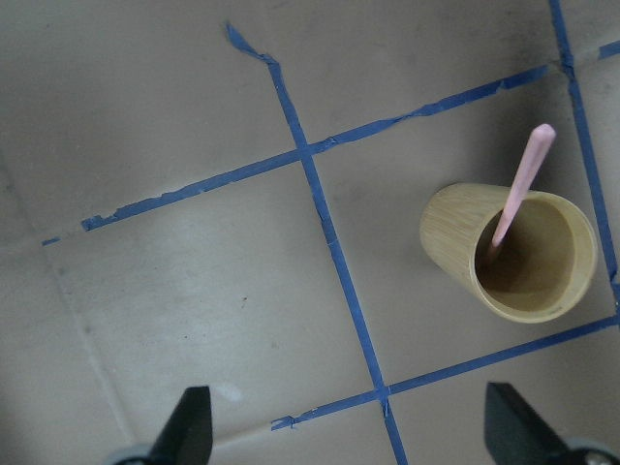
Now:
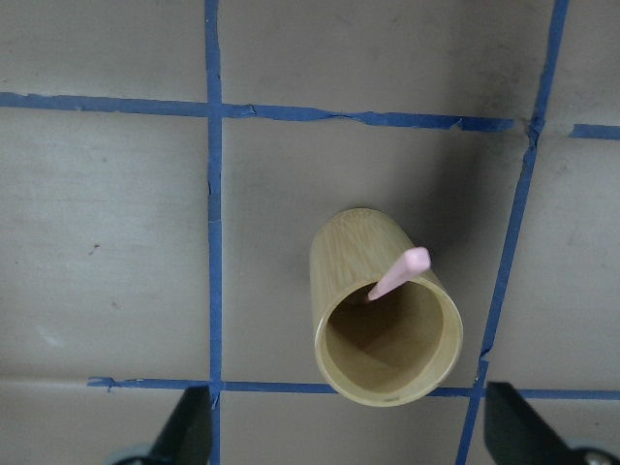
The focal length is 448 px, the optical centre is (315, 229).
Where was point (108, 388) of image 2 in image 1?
[291, 427]
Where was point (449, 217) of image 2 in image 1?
hidden
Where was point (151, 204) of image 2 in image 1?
[278, 247]
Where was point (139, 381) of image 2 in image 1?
[314, 410]
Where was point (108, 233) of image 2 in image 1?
[252, 285]
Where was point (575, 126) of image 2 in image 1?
[601, 48]
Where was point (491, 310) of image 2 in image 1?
[600, 233]
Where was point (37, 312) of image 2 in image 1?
[212, 376]
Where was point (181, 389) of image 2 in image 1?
[353, 407]
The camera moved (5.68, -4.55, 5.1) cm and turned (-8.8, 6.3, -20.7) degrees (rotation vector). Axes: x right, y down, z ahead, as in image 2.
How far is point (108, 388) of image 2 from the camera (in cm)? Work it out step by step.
In image 1: (291, 427)
Lens distortion: small
Corrected for the turn = (291, 427) rotated by (8.8, -6.3, 20.7) degrees = (190, 325)
Shift in x = 190 - 108 = 82 px
Pixels from centre = 190 - 315 = -125 px
Depth = (focal length * move right - pixels from centre * move ahead) / shift = (448 * 5.68 - (-125) * 5.1) / 82 = (2544.64 - (-637.5)) / 82 = 3182.14 / 82 = 38.8 cm
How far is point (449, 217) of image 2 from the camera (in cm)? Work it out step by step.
In image 1: hidden, so can't triangulate
Depth by eye ~ 35.2 cm
